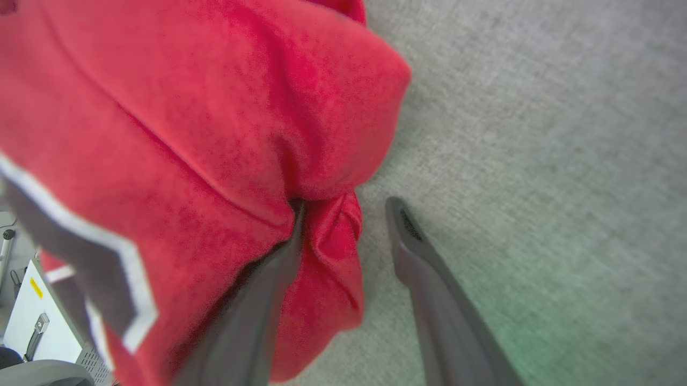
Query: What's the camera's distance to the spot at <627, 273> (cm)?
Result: ~6.6 cm
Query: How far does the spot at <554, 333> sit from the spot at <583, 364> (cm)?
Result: ~1.3 cm
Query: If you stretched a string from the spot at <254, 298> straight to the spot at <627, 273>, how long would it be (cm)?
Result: ~10.0 cm
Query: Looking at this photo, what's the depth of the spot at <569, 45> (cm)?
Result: ~6.4 cm
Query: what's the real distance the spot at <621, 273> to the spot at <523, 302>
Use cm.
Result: ~2.6 cm
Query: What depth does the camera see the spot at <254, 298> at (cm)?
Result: ~6.9 cm
